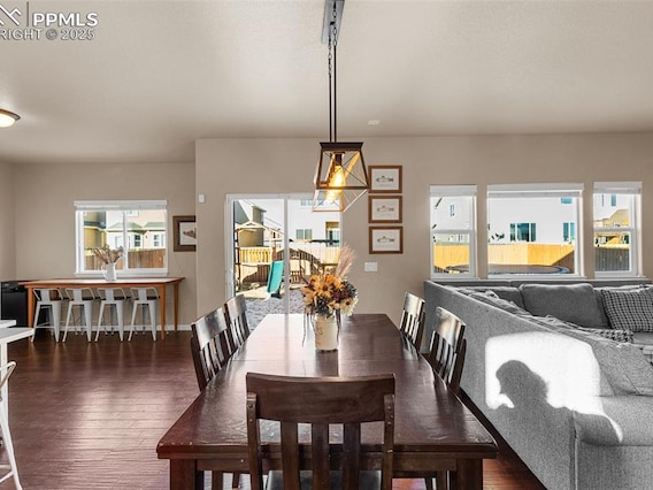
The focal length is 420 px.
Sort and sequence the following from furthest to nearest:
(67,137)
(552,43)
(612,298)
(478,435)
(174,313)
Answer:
1. (174,313)
2. (67,137)
3. (612,298)
4. (552,43)
5. (478,435)

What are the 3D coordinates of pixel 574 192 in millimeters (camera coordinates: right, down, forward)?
(3097, -654, 5281)

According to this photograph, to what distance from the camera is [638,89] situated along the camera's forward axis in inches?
148

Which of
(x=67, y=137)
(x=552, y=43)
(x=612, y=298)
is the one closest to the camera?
(x=552, y=43)

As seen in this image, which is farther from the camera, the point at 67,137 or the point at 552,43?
the point at 67,137

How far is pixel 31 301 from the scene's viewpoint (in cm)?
585

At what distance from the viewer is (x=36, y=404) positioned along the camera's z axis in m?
3.49

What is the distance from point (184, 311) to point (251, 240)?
2.01 meters

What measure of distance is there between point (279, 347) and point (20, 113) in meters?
3.79

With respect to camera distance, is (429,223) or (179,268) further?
(179,268)

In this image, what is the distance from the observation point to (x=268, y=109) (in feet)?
13.5

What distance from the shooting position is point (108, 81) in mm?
3358

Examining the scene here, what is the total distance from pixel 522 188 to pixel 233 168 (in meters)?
3.61

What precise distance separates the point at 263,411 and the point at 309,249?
14.2 ft

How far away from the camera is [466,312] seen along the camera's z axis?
3.33m

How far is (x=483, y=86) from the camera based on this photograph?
3611 mm

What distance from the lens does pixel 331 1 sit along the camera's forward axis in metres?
2.18

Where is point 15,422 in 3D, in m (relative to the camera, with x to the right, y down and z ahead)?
(-2.33, 1.33, 3.12)

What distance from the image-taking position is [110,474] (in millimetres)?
2410

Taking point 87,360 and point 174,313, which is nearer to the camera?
point 87,360

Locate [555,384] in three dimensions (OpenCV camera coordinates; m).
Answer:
(1.05, 0.64, 1.94)

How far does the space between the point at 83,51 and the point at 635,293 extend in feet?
17.2

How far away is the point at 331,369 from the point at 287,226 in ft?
11.8
